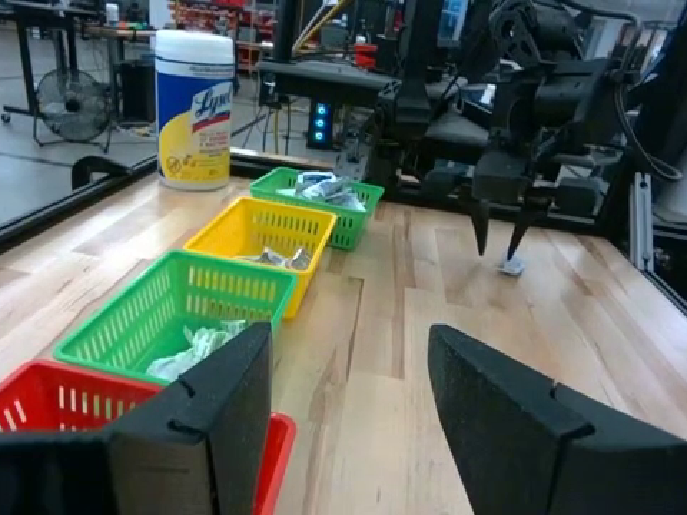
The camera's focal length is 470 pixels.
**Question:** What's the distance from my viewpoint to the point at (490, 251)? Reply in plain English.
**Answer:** The point at (490, 251) has a depth from the camera of 66 cm.

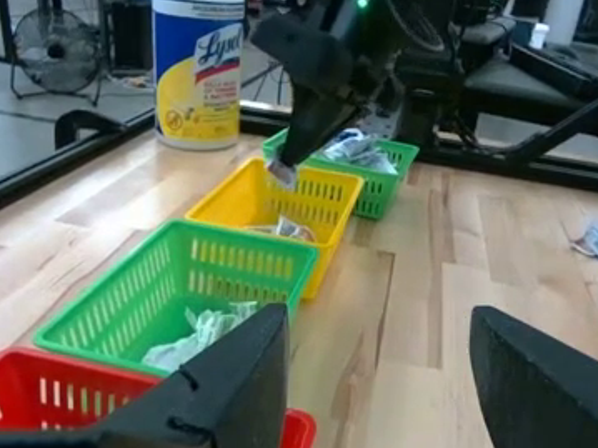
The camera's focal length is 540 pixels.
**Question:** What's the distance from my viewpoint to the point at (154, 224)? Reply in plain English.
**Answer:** The point at (154, 224) has a depth from the camera of 54 cm.

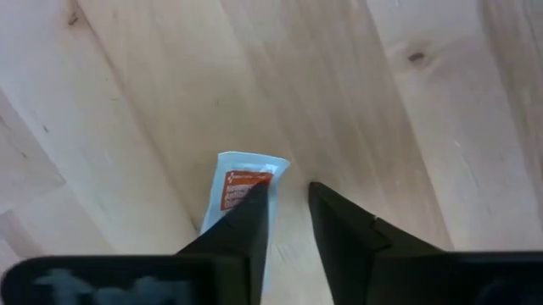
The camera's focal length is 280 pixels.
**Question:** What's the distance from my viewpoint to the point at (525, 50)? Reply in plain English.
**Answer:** The point at (525, 50) has a depth from the camera of 9 cm.

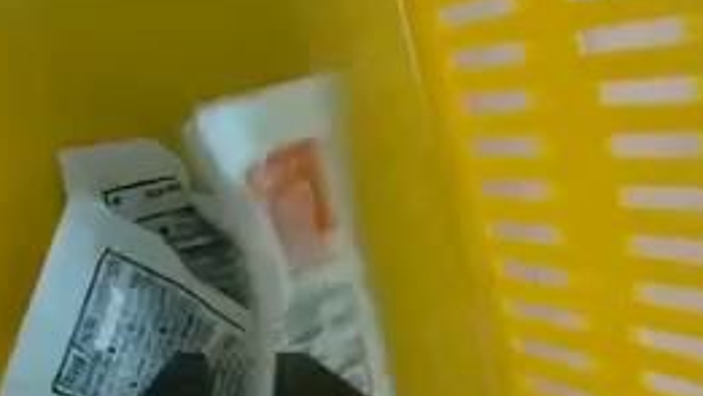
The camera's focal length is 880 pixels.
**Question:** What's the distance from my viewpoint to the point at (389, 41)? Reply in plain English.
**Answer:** The point at (389, 41) has a depth from the camera of 14 cm.

